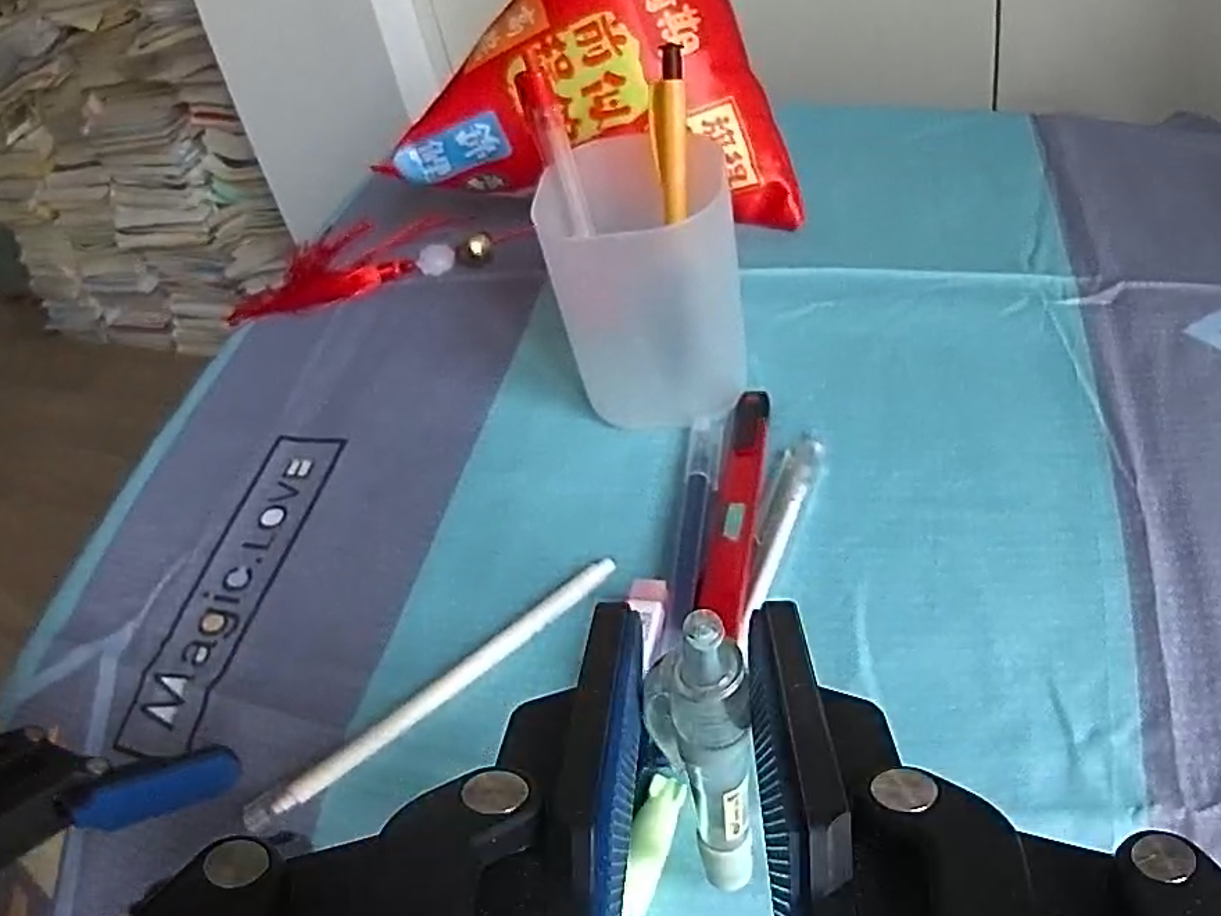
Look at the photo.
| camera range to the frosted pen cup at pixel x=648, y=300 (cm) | 28.7 |
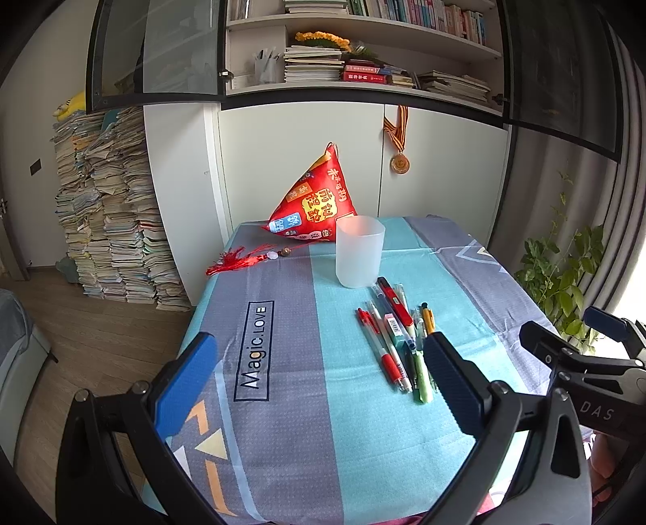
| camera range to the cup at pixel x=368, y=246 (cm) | 34.5 |
